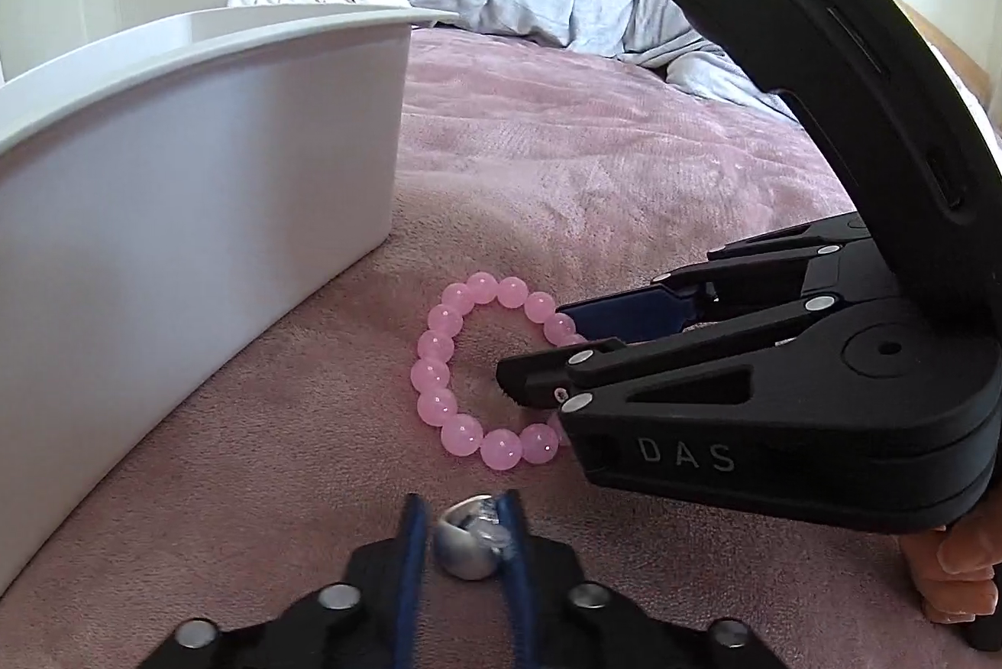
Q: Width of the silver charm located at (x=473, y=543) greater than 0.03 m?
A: no
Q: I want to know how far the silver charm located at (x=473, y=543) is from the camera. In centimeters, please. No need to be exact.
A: 10
